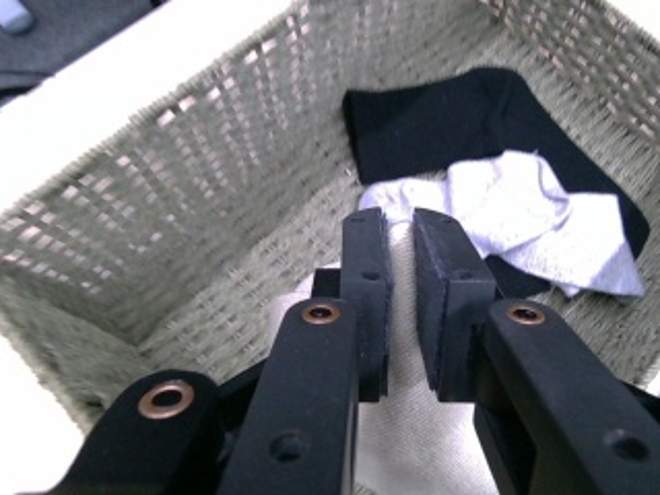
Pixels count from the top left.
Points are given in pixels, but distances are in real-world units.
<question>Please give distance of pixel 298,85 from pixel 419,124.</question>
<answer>10.1 centimeters</answer>
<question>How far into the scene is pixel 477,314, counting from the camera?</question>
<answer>8.2 centimeters</answer>
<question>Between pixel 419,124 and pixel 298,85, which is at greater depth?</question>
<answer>Pixel 419,124</answer>
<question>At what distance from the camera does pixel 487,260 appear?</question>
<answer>29.0 centimeters</answer>
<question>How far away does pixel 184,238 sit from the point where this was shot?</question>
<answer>31.1 centimeters</answer>
